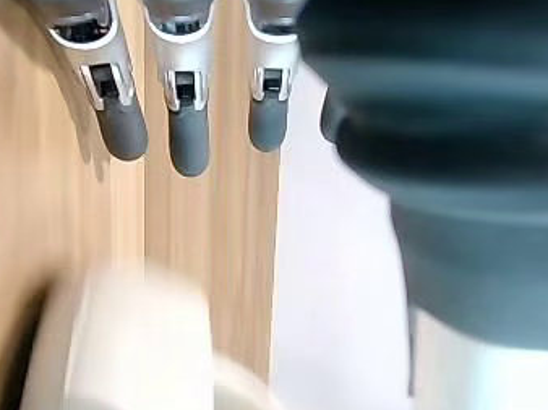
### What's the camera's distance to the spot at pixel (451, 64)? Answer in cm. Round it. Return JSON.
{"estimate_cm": 4}

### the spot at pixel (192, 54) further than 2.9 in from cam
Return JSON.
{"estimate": true}

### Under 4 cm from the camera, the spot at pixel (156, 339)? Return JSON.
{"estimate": false}

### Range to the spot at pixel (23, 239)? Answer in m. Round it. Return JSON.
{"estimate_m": 0.08}

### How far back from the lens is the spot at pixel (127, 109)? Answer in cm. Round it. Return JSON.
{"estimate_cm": 13}

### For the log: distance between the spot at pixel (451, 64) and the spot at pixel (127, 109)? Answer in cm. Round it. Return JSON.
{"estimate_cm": 10}

